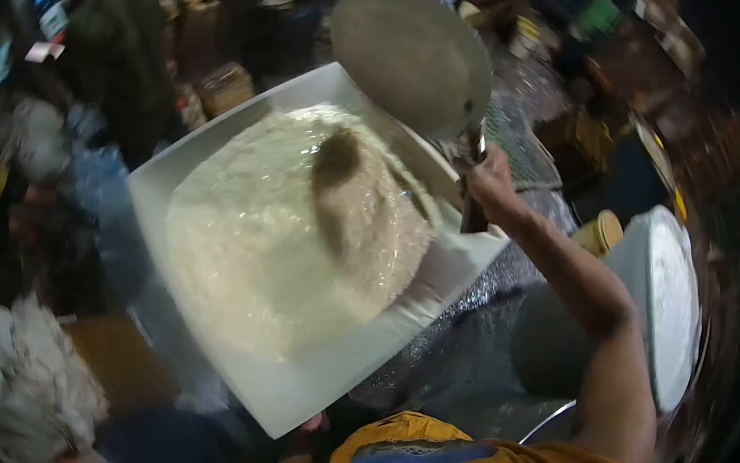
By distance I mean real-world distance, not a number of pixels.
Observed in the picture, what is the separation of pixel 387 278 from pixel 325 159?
257mm

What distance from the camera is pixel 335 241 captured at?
51.3 centimetres

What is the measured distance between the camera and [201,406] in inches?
42.05

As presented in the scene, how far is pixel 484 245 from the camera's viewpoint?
51.6 cm

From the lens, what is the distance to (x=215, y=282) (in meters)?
0.445

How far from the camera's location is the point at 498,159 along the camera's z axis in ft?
1.188

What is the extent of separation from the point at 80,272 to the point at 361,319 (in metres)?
1.913

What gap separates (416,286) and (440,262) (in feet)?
0.206

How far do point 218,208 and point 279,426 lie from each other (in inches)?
15.72

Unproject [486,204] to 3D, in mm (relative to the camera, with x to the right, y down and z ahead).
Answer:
(153, -34, 351)

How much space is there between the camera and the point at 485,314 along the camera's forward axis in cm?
157.6

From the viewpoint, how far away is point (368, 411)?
3.921 ft

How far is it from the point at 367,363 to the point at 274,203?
0.324m

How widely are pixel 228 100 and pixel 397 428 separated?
5.676ft

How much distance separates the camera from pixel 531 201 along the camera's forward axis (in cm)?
202.4

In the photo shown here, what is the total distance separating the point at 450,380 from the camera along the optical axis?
1.377 metres

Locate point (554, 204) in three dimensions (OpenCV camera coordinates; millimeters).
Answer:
(1552, -201, 2043)

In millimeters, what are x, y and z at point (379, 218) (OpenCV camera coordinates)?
(18, -24, 548)
